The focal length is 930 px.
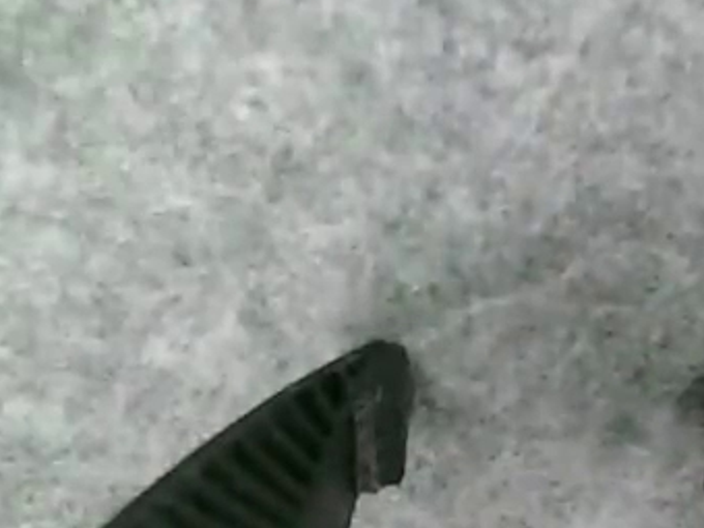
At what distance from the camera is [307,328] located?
17.3cm

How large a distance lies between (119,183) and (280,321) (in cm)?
3.7

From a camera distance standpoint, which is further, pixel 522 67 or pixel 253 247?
pixel 253 247

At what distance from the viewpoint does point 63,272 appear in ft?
0.581

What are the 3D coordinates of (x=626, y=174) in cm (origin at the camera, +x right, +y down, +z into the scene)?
(4.5, -1.5, 15.0)

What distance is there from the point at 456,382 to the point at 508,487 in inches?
1.01

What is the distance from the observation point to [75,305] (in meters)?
0.180

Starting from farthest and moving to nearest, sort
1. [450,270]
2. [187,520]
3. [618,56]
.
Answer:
[450,270], [618,56], [187,520]

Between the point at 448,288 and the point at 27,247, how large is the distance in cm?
7.6

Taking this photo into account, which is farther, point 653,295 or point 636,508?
point 636,508

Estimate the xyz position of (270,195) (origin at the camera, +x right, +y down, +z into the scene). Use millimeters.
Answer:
(-14, -12, 164)

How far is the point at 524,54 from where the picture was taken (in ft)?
0.477

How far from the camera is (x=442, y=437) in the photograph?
17.7 cm

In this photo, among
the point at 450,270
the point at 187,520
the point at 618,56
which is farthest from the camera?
the point at 450,270

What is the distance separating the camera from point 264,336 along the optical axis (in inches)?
6.91

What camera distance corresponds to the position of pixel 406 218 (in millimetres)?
161

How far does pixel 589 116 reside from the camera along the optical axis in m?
0.148

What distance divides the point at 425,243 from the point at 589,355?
1.41 inches

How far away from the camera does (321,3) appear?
148mm

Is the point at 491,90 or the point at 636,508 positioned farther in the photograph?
the point at 636,508

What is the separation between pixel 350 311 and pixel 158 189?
0.130 ft

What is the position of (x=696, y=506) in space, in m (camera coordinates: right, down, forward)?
(0.065, 0.046, 0.172)
